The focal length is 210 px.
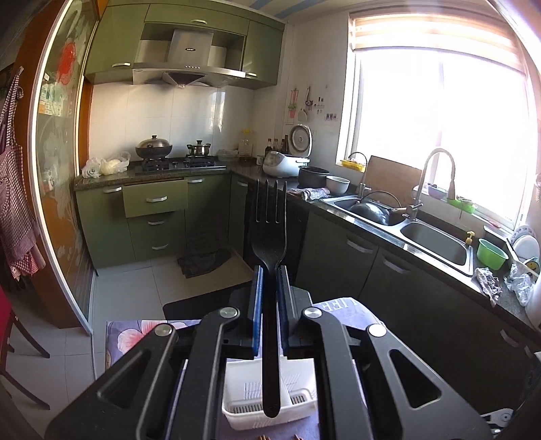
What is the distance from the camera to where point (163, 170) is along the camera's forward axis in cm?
137.9

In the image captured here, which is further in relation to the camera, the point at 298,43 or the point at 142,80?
the point at 298,43

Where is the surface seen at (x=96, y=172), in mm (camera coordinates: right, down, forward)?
(-1333, -380, 1163)

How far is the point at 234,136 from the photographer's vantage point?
6.960 ft

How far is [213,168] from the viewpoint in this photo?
160.2cm

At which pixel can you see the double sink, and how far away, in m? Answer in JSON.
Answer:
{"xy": [436, 244], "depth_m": 0.818}

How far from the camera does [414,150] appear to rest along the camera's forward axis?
1051 millimetres

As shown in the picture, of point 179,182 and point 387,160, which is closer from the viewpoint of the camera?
point 387,160

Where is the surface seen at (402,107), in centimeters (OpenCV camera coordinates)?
(90.8, -77.6, 104.2)

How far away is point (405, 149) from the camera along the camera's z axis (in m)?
1.100

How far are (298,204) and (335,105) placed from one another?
0.930 meters

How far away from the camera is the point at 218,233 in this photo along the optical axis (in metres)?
1.806

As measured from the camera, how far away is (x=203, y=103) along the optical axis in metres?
1.771

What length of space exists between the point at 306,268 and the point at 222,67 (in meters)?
2.043

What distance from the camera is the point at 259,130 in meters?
2.034

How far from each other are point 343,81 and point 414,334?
163.6 centimetres

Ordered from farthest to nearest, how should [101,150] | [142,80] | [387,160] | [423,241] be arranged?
[101,150], [142,80], [387,160], [423,241]

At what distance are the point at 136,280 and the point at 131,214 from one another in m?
0.560
